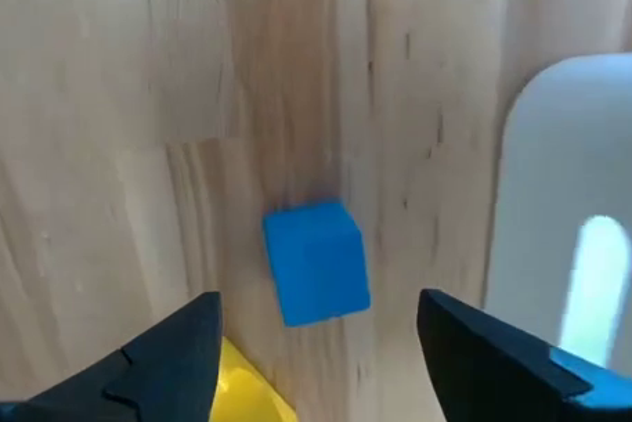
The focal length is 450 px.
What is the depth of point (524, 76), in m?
0.153
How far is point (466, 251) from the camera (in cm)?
17.7
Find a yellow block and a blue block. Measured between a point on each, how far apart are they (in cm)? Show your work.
Yellow block: at (253, 418), depth ≈ 17.6 cm
Blue block: at (311, 233), depth ≈ 14.4 cm
Gap in the image plane ≈ 7.6 cm
Depth gap = 17.6 - 14.4 = 3.2 cm
Total distance = sqrt(gap in the image plane^2 + depth gap^2) = sqrt(7.6^2 + 3.2^2) = 8.2 cm
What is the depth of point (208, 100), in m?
0.145
